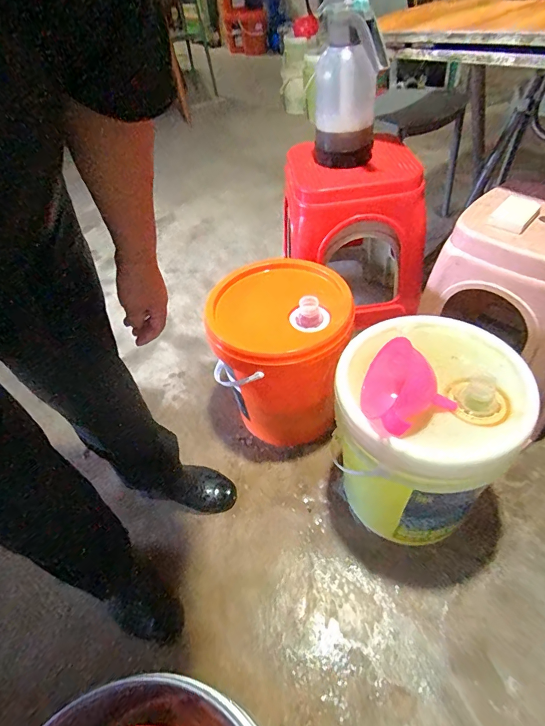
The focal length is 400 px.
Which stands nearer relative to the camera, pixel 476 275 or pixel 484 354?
pixel 484 354

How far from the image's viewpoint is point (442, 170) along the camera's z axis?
5.280ft

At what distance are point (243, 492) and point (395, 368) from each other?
1.665ft

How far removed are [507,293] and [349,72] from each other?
0.534 meters

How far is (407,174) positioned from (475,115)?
0.616 m

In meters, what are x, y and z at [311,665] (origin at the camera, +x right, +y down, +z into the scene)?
(0.066, 0.517, 0.692)

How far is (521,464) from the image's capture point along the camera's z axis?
911 millimetres

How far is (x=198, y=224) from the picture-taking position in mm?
1723

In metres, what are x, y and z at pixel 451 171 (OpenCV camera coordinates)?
(0.708, -0.762, 1.574)

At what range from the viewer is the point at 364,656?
69.9cm

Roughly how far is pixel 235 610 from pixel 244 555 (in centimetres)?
9.8

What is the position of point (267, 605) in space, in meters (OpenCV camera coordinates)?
(-0.010, 0.458, 0.761)

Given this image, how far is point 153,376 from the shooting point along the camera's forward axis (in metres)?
1.161

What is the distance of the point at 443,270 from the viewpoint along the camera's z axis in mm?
846

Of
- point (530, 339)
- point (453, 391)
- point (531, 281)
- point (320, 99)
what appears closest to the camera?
point (453, 391)

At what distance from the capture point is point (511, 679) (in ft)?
2.194

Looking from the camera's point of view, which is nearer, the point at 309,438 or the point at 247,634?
the point at 247,634

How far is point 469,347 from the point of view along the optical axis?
67.7 centimetres

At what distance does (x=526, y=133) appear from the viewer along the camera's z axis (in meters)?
1.272

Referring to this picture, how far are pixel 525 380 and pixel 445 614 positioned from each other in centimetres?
45.0

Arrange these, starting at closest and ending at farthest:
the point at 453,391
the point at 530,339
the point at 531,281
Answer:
1. the point at 453,391
2. the point at 531,281
3. the point at 530,339

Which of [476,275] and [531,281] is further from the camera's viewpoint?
[476,275]

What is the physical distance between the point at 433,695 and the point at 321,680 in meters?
0.181
